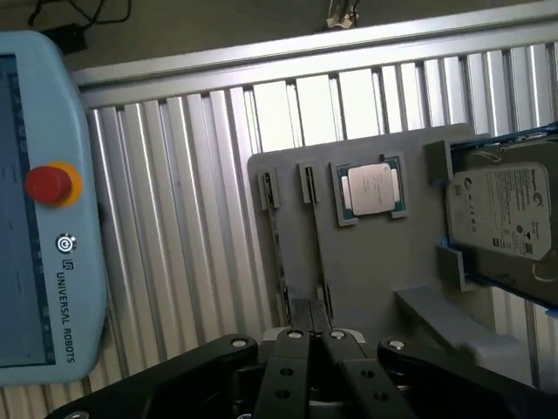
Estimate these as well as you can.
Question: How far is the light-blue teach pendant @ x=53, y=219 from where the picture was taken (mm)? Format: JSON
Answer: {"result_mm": 282}

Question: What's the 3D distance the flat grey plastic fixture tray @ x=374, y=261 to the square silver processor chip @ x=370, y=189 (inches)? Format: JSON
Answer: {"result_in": 3}

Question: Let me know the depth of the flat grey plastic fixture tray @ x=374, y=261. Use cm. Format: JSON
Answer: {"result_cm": 32}

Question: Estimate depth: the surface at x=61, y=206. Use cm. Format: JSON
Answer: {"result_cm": 28}

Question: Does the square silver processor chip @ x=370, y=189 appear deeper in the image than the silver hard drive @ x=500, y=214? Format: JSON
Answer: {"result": true}

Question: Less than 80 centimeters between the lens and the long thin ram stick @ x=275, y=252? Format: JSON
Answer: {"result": true}

